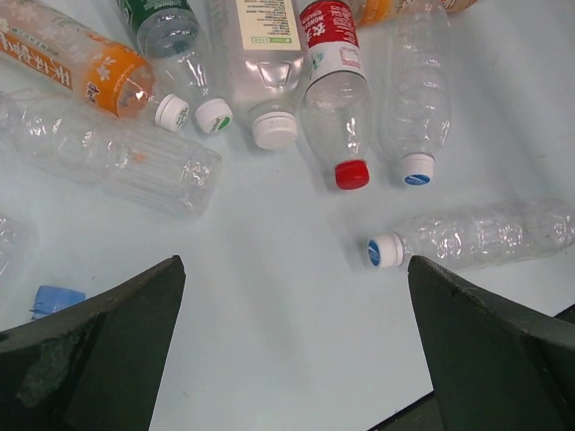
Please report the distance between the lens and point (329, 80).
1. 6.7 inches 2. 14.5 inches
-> 2.
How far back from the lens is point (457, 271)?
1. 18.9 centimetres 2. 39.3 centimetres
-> 2.
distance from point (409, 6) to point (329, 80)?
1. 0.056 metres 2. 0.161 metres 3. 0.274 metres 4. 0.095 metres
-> 2.
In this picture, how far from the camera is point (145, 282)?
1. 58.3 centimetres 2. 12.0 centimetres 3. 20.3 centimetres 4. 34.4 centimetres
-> 2.
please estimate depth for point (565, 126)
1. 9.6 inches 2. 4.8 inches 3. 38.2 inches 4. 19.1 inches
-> 4.
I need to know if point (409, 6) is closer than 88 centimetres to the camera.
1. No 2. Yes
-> 2.
